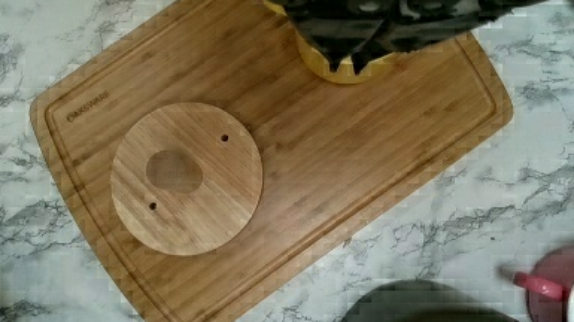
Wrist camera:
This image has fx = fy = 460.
Would swinging the camera right bring the round wooden lid closer to the middle of the image?
No
Does the round wooden lid come after or before the image centre in a left-to-right scan?
Before
